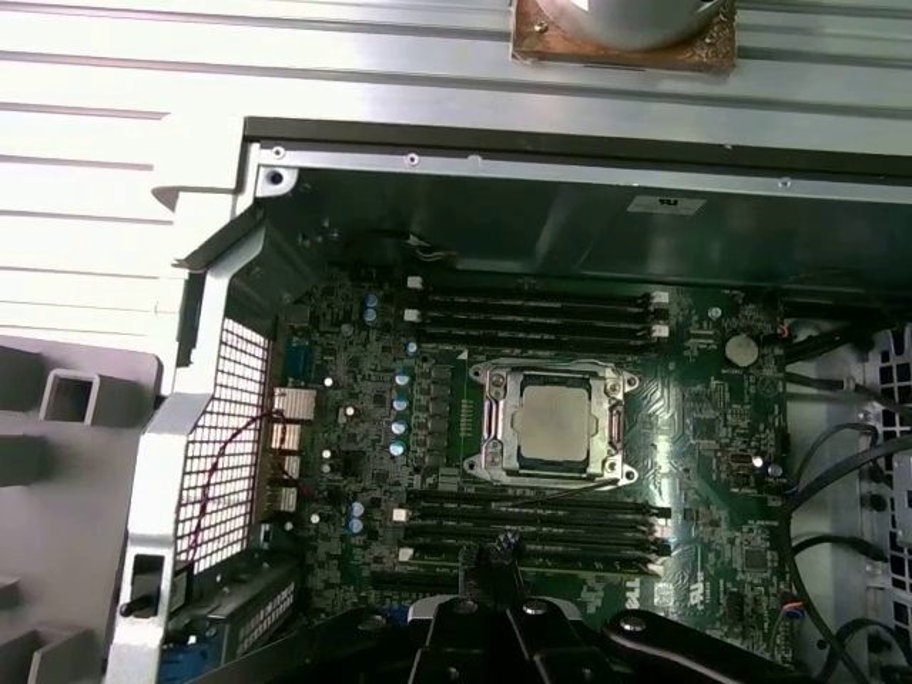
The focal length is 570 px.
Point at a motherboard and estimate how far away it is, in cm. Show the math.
Position in the image: (596, 421)
Edge pixels: (272, 439), (783, 473)
Size in the image = √((783 - 272)² + (473 - 439)²) = 512 px
Real size ≈ 30.0 cm
Distance = focal length · real size / size in the image = 570 · 30.0 / 512 = 33.4 cm
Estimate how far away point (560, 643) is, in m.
0.098
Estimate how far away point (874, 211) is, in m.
0.217
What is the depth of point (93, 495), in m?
0.345
